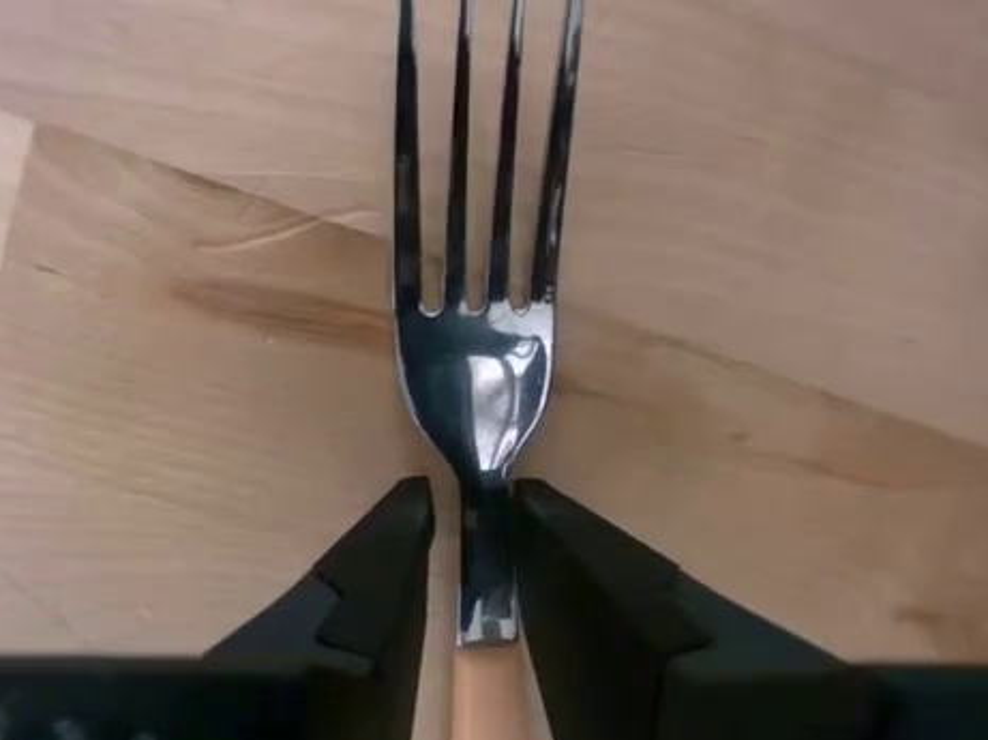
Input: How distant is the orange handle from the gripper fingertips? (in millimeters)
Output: about 36 mm
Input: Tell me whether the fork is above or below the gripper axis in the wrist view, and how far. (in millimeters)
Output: 29 mm up
